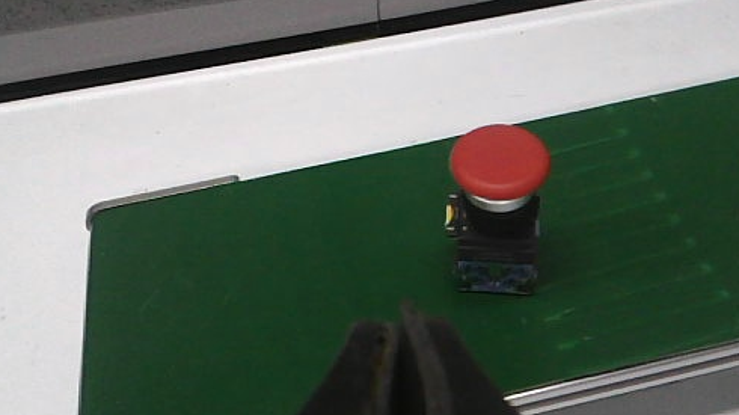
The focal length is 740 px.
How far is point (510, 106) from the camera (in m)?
0.506
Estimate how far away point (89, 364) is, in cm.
32.6
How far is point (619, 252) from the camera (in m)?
0.342
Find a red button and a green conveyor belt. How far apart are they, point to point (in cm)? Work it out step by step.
Red button: at (499, 160), depth ≈ 27.8 cm
Green conveyor belt: at (711, 210), depth ≈ 35.3 cm
Gap across the image ≈ 11.2 cm
Depth gap = 35.3 - 27.8 = 7.5 cm
Distance = sqrt(gap across the image^2 + depth gap^2) = sqrt(11.2^2 + 7.5^2) = 13.5 cm
